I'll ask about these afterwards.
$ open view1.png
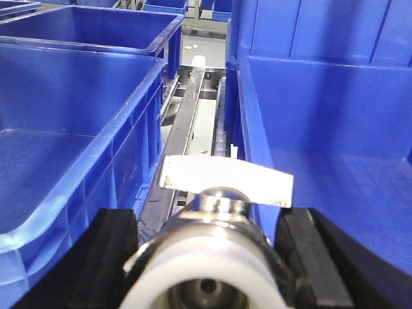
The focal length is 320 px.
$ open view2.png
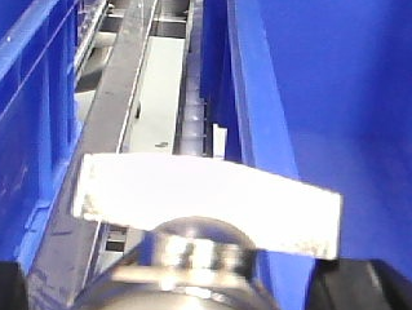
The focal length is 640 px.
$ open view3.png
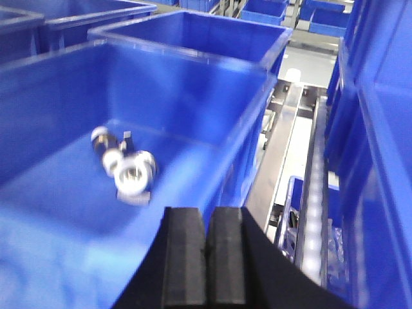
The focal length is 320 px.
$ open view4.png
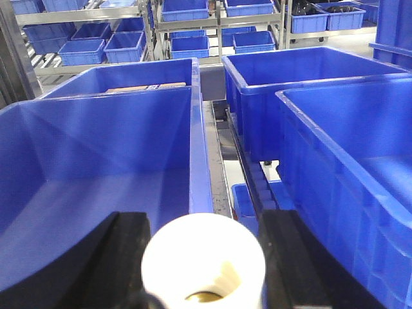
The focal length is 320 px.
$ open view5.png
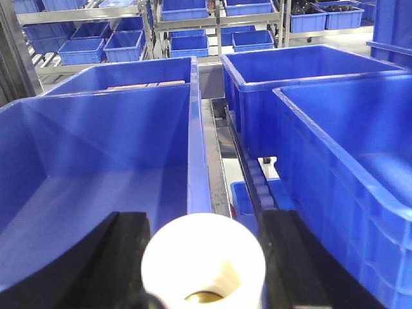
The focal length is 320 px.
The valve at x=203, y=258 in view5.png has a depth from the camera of 9 centimetres.
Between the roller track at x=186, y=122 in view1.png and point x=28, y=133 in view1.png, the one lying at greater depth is the roller track at x=186, y=122 in view1.png.
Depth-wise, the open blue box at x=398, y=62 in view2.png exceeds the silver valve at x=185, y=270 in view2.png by 50 centimetres.
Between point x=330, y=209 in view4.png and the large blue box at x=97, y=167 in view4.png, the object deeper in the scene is the large blue box at x=97, y=167 in view4.png.
